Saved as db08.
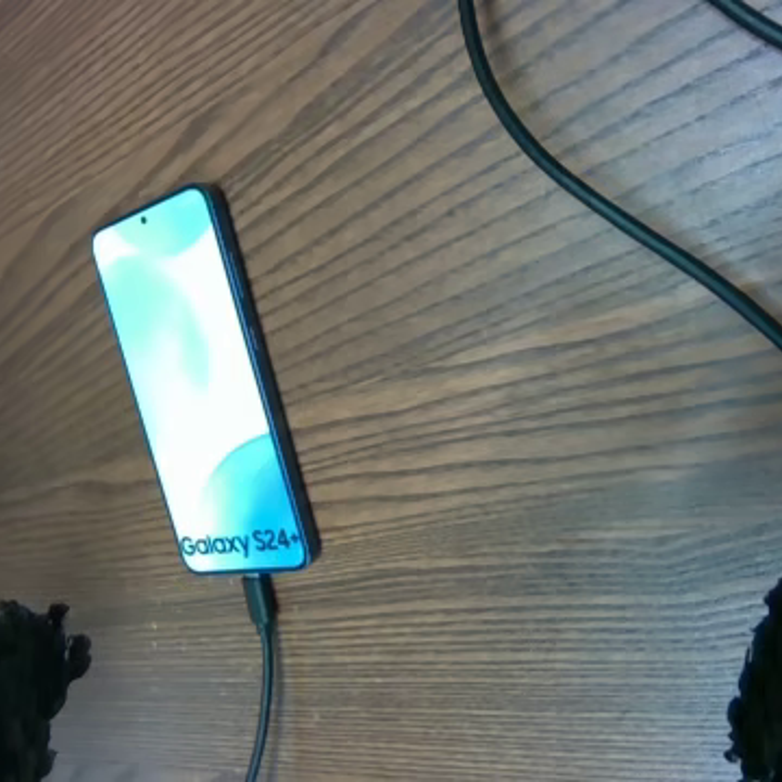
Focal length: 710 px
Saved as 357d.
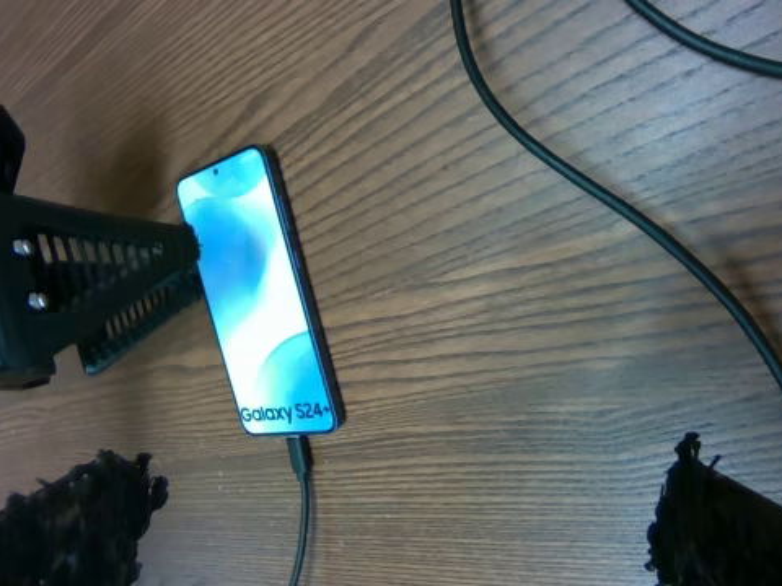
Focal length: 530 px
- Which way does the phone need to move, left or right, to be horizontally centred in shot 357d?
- Right.
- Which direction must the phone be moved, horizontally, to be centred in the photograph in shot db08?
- Right.
